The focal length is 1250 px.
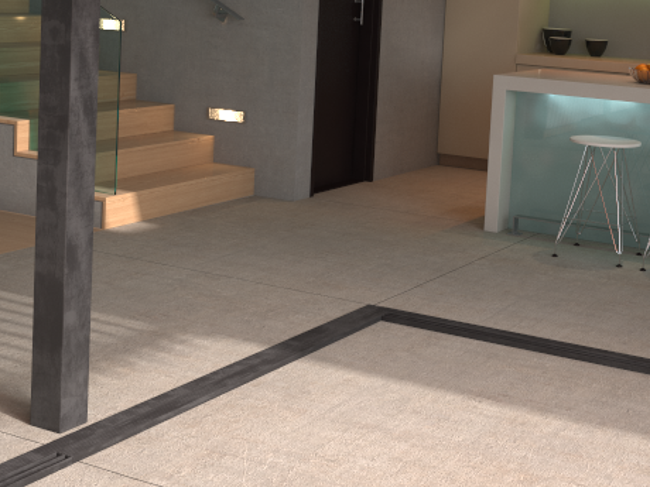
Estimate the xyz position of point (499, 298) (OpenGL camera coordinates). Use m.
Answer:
(0.79, -0.25, -5.70)

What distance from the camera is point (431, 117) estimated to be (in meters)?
9.35

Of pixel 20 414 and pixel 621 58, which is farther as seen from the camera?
pixel 621 58

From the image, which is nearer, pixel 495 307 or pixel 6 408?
pixel 6 408

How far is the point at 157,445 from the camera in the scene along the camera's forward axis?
390 centimetres

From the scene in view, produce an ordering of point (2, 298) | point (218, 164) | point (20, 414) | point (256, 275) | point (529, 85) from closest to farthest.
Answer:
point (20, 414) → point (2, 298) → point (256, 275) → point (529, 85) → point (218, 164)

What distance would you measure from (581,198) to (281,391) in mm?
2866

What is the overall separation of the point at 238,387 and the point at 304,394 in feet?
0.77

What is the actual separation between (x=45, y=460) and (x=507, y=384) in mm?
1706

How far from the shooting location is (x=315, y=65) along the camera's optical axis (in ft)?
25.5

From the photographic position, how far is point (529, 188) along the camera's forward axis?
717cm

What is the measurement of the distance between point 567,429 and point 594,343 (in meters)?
0.97

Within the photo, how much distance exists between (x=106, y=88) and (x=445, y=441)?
3.43 metres

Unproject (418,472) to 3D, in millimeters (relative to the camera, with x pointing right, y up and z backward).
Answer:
(278, -667, -3775)

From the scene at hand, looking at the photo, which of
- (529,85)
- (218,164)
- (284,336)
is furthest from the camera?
(218,164)

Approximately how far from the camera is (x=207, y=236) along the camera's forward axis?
6.70 meters

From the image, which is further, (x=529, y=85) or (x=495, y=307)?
(x=529, y=85)

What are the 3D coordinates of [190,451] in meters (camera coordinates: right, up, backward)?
(-0.40, -0.62, -3.86)

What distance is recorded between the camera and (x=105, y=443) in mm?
3846

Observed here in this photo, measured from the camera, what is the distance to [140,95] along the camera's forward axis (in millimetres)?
8282

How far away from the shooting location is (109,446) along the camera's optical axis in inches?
152

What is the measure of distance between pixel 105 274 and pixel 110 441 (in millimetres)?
2025

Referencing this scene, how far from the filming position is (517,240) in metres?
6.95
